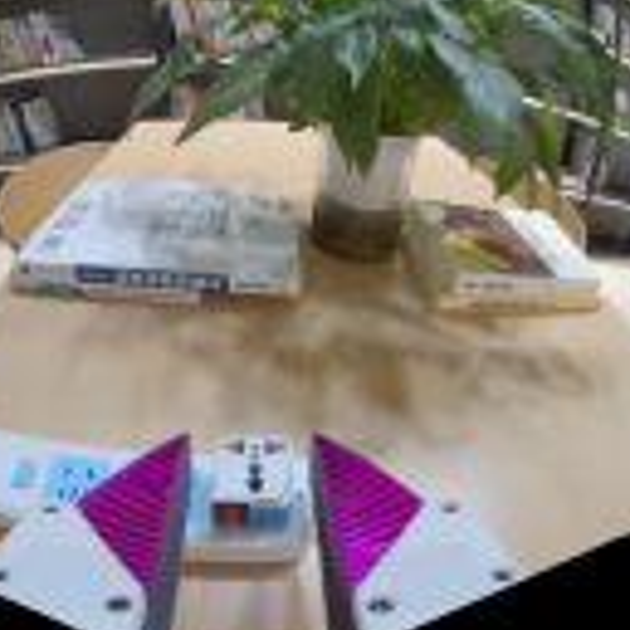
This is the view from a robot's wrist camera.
<question>I want to know how far the surface at <539, 41> is from the camera.</question>
<answer>163.8 cm.</answer>
<question>State how much farther from the camera the surface at <319, 349> is than the surface at <139, 446>.</question>
<answer>8.9 cm.</answer>
<question>I'm wondering how far the surface at <139, 446> is from the surface at <319, 349>.</question>
<answer>15.1 cm.</answer>
<question>What's the depth to the surface at <168, 481>?</question>
<answer>11.7 cm.</answer>
